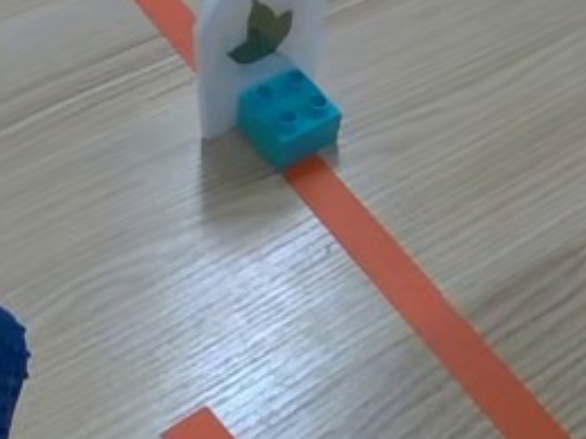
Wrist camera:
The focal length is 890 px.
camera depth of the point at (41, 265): 14 in
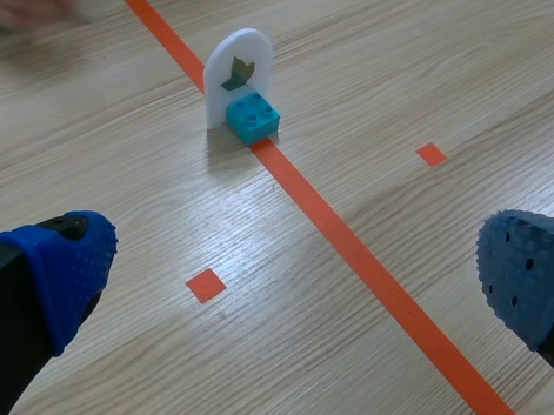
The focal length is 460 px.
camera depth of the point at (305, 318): 12 in
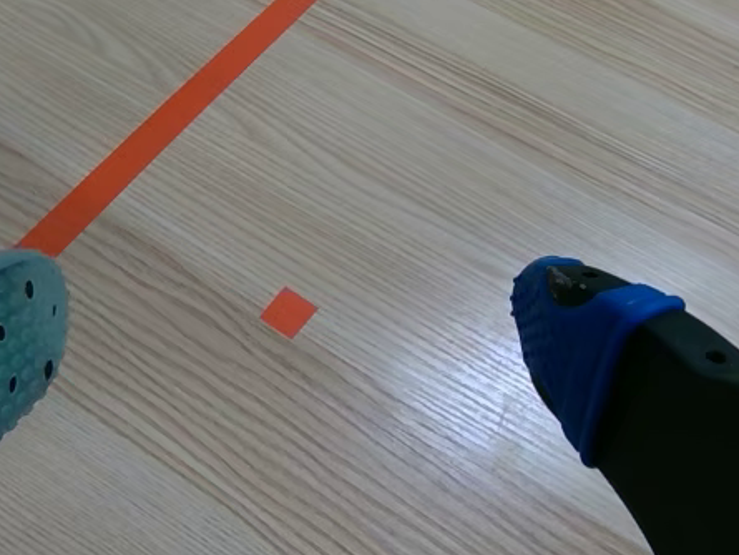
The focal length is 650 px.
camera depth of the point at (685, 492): 3 in
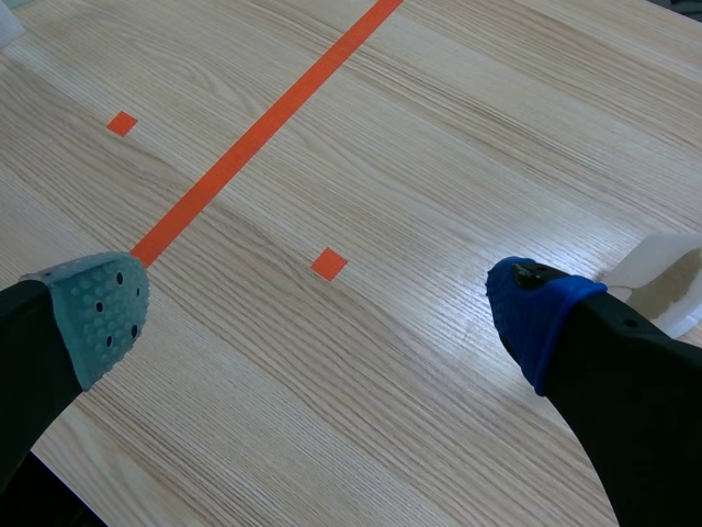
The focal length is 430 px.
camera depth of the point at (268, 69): 15 in
